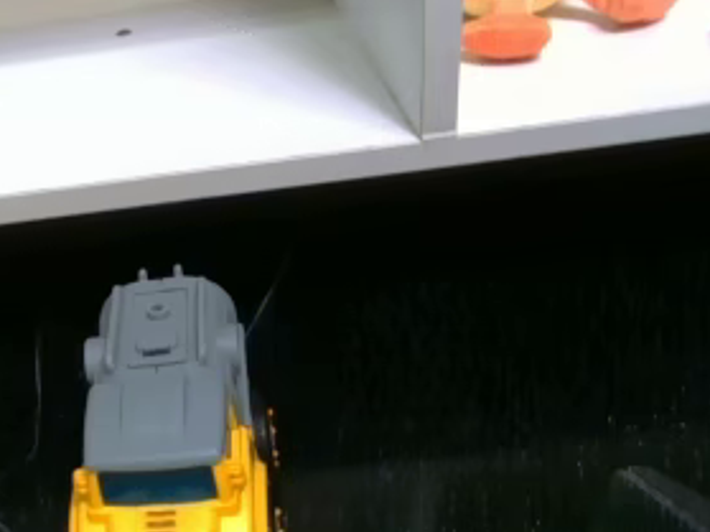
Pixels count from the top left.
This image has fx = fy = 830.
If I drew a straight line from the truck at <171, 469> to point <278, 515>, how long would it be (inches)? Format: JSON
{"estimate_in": 2.9}
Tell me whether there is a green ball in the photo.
No, there is no green ball in view.
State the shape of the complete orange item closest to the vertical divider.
Rounded, roughly oval
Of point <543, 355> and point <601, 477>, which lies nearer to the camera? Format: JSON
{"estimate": "point <601, 477>"}
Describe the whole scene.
A yellow and grey toy vehicle sits on a dark, glossy surface at the lower left. Across the top is a white shelf unit with a vertical divider, and some orange and tan objects are partly visible in its right-hand compartment. A dark grey object is just visible at the lower right edge.
